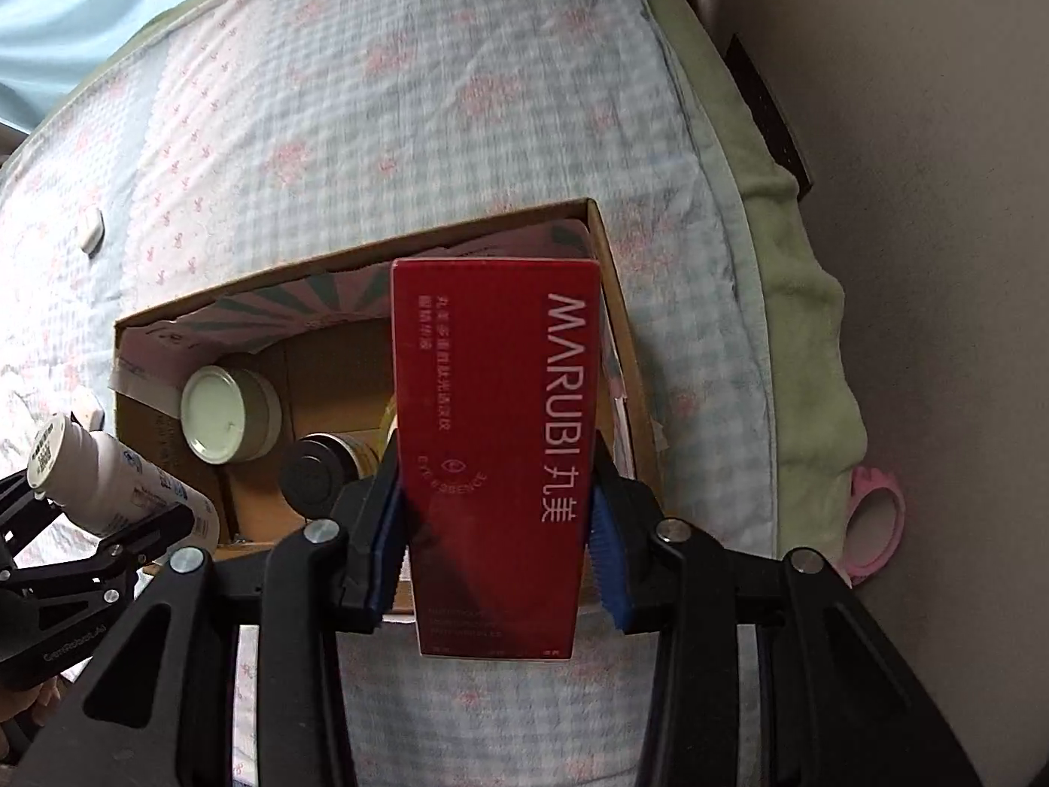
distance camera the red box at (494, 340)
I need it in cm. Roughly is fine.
approx. 9 cm

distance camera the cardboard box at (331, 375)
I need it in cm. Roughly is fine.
approx. 30 cm

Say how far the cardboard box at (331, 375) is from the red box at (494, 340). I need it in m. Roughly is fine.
approx. 0.24 m

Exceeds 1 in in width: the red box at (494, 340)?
yep

